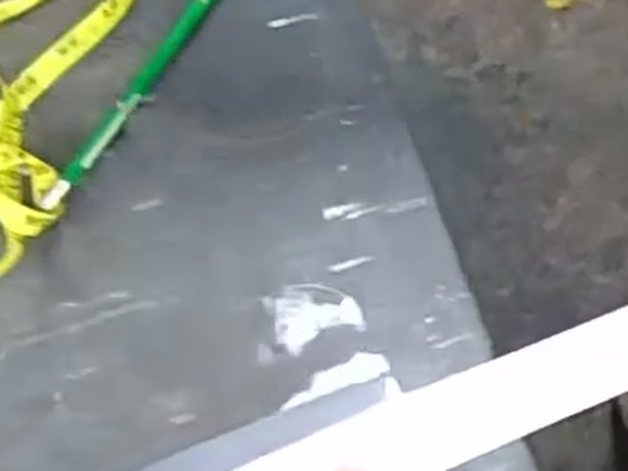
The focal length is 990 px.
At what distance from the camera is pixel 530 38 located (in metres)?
1.454

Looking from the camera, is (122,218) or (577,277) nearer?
(122,218)

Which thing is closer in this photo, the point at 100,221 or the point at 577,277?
the point at 100,221

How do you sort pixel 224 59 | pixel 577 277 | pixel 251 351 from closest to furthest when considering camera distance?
pixel 251 351 → pixel 224 59 → pixel 577 277

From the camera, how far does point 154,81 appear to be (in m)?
0.443

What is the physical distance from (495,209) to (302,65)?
959mm

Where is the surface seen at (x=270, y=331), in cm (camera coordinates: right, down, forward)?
(-1.8, 3.9, 40.5)

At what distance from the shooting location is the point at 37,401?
0.398 metres

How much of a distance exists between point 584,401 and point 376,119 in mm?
151

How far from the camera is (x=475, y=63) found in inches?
57.01

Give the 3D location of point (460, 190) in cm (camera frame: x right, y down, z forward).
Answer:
(20.7, -6.3, 139.0)

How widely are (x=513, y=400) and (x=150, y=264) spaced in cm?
15.8

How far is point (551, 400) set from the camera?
0.387 m

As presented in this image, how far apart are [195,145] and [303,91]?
54 mm

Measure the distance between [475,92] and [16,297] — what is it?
3.663 feet

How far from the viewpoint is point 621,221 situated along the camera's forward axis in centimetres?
134.7

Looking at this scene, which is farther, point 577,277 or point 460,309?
point 577,277

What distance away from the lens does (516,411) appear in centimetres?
38.7

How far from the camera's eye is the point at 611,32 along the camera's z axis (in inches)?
57.27

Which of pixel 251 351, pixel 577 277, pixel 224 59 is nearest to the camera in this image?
pixel 251 351

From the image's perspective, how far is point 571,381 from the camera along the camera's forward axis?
0.389 metres

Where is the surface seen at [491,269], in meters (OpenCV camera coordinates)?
(0.240, 0.047, 1.337)

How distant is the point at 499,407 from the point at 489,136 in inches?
42.46
